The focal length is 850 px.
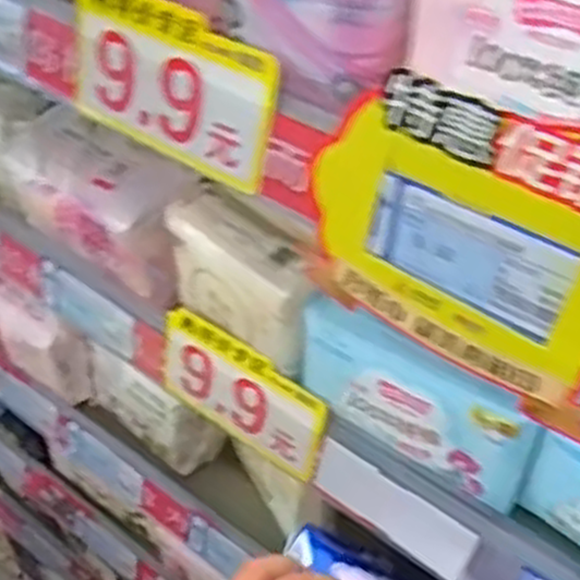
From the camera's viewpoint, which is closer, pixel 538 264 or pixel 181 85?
pixel 538 264

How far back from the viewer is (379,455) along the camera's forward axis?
46.2cm

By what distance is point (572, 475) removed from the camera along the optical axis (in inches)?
16.09

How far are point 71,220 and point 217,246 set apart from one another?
10.3cm

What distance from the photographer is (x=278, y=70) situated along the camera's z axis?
345 mm

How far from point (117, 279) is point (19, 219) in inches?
4.13

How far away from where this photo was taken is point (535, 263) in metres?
0.301

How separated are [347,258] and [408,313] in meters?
0.034

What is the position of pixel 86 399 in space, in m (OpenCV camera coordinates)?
(-0.184, 0.099, 0.765)

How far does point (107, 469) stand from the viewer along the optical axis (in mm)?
720

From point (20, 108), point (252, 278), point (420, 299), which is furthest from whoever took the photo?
point (20, 108)

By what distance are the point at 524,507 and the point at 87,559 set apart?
0.732m

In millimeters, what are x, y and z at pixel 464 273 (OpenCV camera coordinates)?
(66, -6, 324)

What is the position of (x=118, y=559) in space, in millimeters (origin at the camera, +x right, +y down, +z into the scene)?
(-181, 284, 893)

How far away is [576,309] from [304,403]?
214mm

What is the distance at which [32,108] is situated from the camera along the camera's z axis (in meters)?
0.557

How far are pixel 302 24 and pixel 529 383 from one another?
16.3cm

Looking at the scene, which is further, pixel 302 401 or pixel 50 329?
pixel 50 329

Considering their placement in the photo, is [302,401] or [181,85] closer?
[181,85]

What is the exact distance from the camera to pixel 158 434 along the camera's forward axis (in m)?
0.687

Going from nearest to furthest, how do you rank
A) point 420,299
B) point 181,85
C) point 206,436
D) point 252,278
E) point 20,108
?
point 420,299 → point 181,85 → point 252,278 → point 20,108 → point 206,436

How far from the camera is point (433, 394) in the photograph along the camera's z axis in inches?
16.45

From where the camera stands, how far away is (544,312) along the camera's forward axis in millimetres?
308
